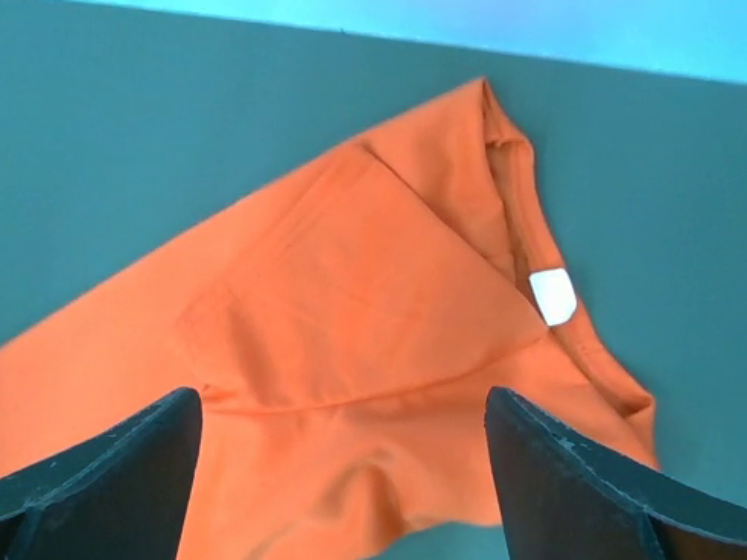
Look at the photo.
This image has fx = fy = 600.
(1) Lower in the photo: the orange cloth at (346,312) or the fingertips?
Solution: the fingertips
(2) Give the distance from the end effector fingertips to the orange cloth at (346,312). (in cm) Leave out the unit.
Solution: 16.8
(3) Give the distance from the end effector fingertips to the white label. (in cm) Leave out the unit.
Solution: 17.7
